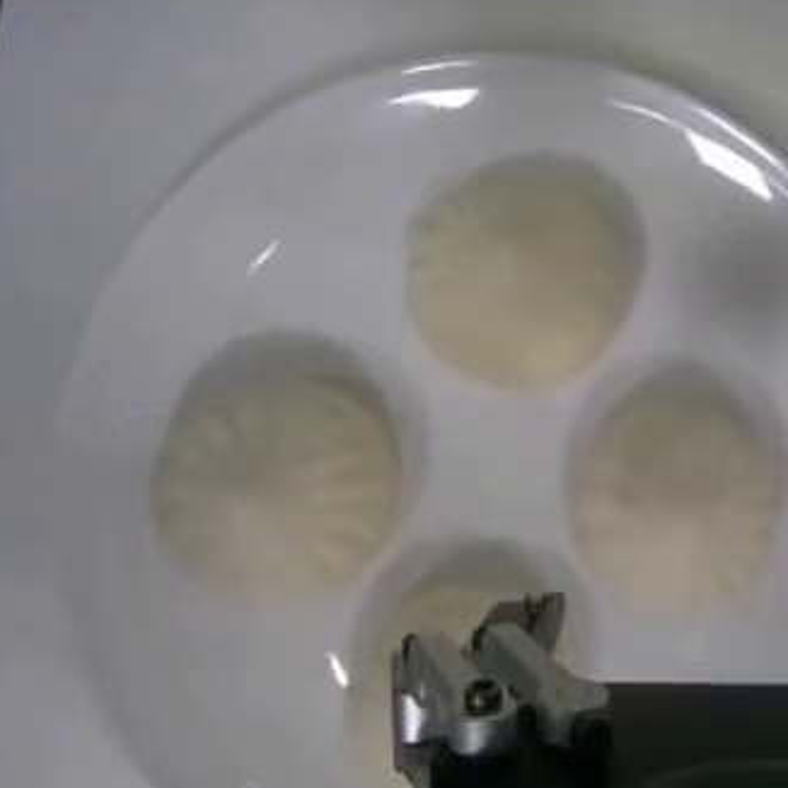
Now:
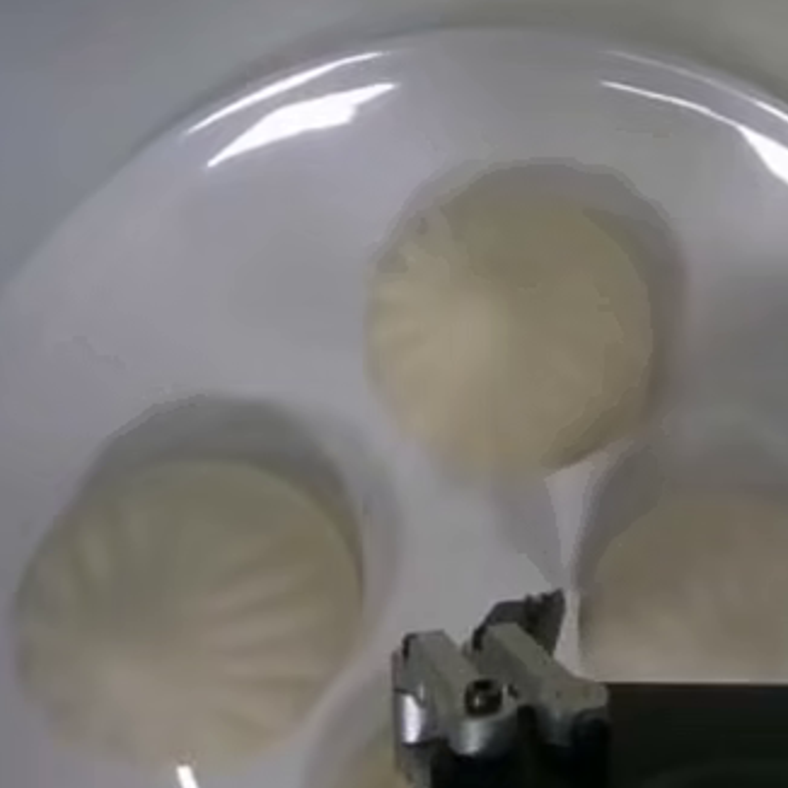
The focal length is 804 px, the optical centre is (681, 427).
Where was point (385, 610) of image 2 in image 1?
[418, 497]
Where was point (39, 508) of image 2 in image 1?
[152, 413]
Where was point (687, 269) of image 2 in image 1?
[648, 236]
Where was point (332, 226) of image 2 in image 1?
[376, 200]
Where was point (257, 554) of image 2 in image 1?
[332, 439]
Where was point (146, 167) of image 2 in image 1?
[237, 153]
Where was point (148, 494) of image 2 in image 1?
[250, 394]
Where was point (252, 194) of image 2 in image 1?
[316, 174]
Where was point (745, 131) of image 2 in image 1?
[690, 133]
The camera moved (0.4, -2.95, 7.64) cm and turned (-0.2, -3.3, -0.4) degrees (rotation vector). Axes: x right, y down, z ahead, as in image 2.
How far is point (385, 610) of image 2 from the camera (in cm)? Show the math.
Match in image 1: (418, 497)
Lens distortion: small
Corrected for the turn = (418, 497) rotated by (0.2, 3.3, 0.4) degrees = (468, 491)
Shift in y = 491 - 610 = -119 px
Pixels from centre = 491 - 427 = 64 px
Depth = (focal length × move down - pixels from centre × move ahead) / shift = (804 × (-2.95) - 64 × 7.64) / (-119) = (-2371.8 - 488.96) / (-119) = -2860.76 / (-119) = 24.0 cm
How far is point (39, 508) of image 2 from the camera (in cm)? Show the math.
Match in image 1: (152, 413)
Lens distortion: small
Corrected for the turn = (152, 413) rotated by (0.2, 3.3, 0.4) degrees = (216, 407)
Shift in x = 216 - 39 = 177 px
Pixels from centre = 216 - 681 = -465 px
Depth = (focal length × move right - pixels from centre × move ahead) / shift = (804 × 0.4 - (-465) × 7.64) / 177 = (321.6 - (-3552.6)) / 177 = 3874.2 / 177 = 21.9 cm
